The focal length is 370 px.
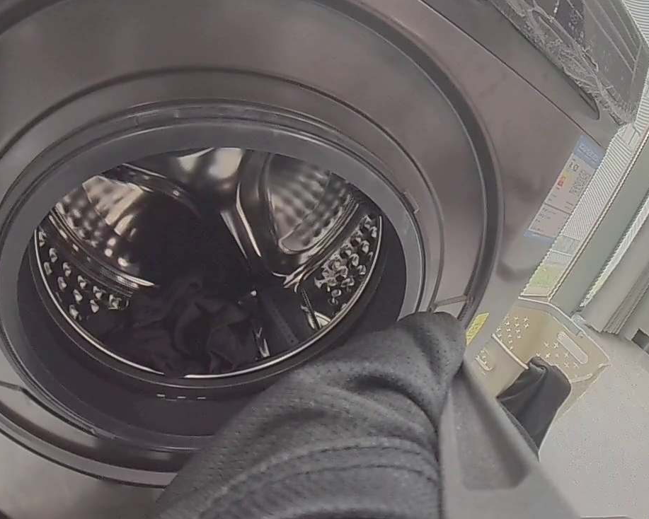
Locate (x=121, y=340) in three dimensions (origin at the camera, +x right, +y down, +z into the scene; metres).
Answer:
(-0.223, 0.096, 0.403)

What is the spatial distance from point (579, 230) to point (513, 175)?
1.742m

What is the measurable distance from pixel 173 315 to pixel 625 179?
2050mm

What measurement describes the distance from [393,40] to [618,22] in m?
0.228

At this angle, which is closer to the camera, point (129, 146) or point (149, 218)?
point (129, 146)

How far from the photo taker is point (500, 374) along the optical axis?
64.3 centimetres

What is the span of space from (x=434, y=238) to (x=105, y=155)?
233 mm

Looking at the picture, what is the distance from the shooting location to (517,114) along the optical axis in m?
0.224

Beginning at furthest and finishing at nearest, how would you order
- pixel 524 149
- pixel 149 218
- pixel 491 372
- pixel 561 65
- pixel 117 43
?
1. pixel 491 372
2. pixel 149 218
3. pixel 524 149
4. pixel 561 65
5. pixel 117 43

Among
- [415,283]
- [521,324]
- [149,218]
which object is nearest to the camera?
[415,283]

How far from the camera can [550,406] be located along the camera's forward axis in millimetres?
599

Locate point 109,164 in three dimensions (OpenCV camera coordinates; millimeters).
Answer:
(-111, -42, 177)

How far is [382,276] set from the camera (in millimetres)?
362

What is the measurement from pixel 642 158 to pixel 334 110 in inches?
80.29

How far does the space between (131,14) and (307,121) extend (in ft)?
0.343

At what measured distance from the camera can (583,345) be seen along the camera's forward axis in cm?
81.4

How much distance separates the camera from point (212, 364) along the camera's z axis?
414 millimetres

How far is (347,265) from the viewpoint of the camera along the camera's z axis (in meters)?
0.609

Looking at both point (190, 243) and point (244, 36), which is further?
point (190, 243)

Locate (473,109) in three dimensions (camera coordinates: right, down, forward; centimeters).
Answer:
(9.6, -9.6, 21.2)

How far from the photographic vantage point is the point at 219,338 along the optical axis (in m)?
0.428

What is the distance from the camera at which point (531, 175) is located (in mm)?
269
